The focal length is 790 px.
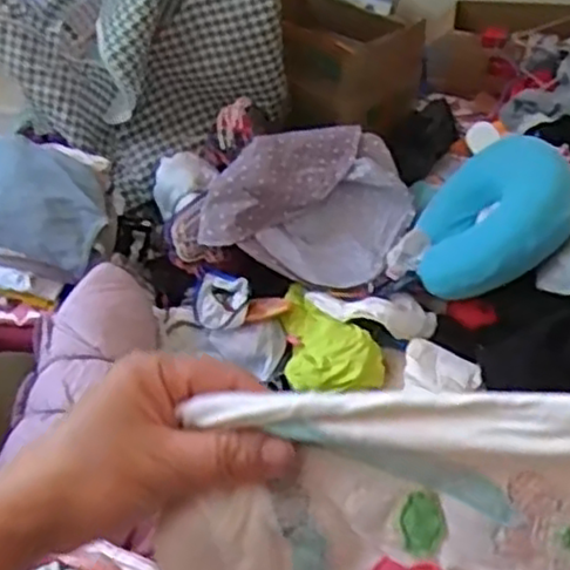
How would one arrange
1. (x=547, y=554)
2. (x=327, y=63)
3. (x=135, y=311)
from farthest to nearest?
(x=327, y=63), (x=135, y=311), (x=547, y=554)

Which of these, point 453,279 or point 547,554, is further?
point 453,279

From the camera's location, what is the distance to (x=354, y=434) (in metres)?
0.324

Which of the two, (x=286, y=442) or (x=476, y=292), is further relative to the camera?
(x=476, y=292)

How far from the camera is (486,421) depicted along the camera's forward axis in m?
0.295

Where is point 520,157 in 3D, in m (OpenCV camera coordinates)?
(0.371, -0.201, 1.257)

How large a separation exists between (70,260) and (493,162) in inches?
27.35

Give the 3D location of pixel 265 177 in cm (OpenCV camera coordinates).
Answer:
(-3.1, -17.4, 128.3)

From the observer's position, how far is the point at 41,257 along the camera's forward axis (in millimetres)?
1176

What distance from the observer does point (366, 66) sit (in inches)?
57.38

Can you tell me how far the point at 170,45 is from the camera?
1.351 m

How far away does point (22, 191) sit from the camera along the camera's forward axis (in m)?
1.185

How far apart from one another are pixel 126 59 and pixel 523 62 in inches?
31.04

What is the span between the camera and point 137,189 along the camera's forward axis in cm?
144.8

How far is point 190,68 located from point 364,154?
1.123ft

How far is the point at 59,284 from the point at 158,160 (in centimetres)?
32.6

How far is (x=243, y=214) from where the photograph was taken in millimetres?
1245

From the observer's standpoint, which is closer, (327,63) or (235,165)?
(235,165)

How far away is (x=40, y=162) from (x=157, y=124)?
0.310 metres

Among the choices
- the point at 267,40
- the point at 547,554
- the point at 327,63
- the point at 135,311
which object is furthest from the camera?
the point at 327,63

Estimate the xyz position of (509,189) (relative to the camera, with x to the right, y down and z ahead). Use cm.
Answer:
(34.4, -14.7, 122.4)

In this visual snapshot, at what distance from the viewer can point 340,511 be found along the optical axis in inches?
13.82

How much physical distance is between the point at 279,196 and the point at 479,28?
66.2cm
